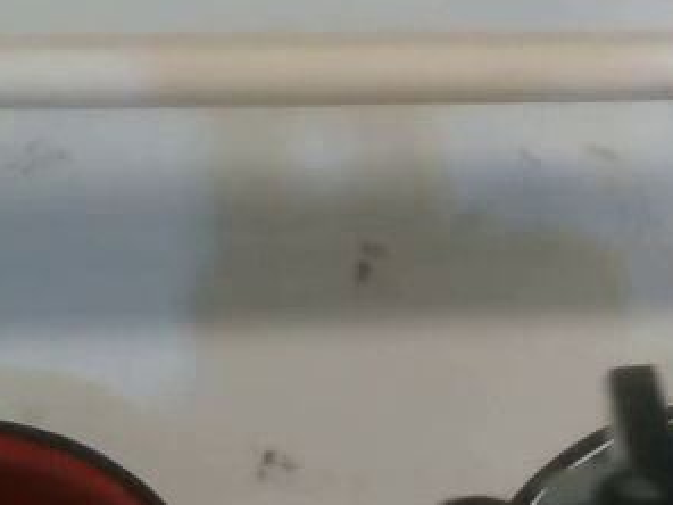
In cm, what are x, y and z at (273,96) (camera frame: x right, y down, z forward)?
(-1.5, -3.7, 32.8)

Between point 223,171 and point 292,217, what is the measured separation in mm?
28

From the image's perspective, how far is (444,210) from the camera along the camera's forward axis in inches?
17.64

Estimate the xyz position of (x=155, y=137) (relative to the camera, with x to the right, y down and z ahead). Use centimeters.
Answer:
(-5.9, -3.8, 46.0)

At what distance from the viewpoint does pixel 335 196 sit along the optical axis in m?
0.450

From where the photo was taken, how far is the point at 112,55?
0.321 m

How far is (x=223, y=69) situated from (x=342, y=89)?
28mm

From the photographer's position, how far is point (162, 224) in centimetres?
44.4

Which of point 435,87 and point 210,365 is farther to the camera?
point 210,365

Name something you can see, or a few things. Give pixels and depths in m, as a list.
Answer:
- handle [451,73]: 0.324 m

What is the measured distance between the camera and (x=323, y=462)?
407 mm

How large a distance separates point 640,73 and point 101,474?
6.43 inches

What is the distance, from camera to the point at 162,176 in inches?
17.82

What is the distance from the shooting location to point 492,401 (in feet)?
1.365

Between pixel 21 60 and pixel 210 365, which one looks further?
pixel 210 365

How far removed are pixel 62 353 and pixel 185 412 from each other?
42mm

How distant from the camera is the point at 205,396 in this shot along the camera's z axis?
416mm
